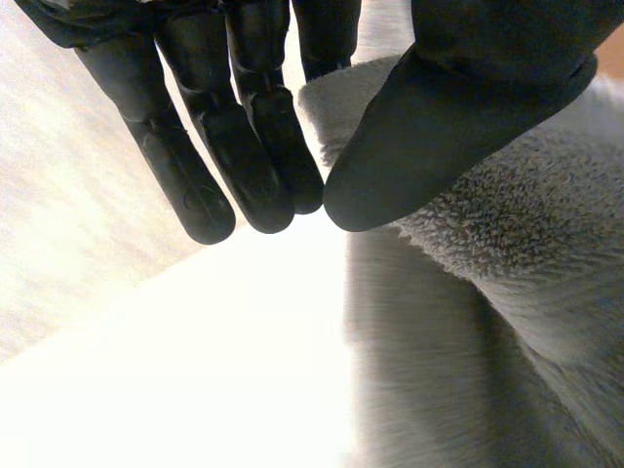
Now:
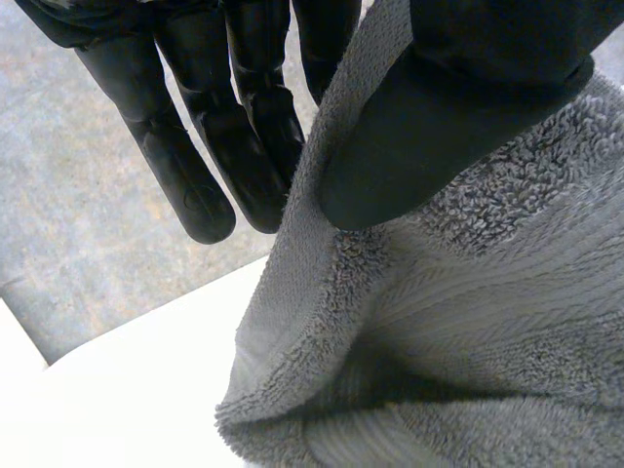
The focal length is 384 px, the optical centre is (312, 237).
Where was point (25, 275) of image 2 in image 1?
out of view
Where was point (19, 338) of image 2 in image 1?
out of view
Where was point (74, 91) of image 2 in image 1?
out of view
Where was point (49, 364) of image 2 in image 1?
out of view
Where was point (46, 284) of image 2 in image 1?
out of view
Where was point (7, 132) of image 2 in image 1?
out of view
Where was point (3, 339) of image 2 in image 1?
out of view
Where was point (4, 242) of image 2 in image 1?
out of view
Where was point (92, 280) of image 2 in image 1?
out of view
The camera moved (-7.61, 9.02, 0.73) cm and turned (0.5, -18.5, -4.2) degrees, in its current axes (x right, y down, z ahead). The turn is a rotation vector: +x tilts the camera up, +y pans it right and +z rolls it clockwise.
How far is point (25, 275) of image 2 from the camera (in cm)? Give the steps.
Match in image 1: out of view, so can't triangulate
Depth by eye ≈ 57.6 cm
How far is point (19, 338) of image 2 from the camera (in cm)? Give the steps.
Match in image 1: out of view, so can't triangulate
Depth by eye ≈ 55.4 cm
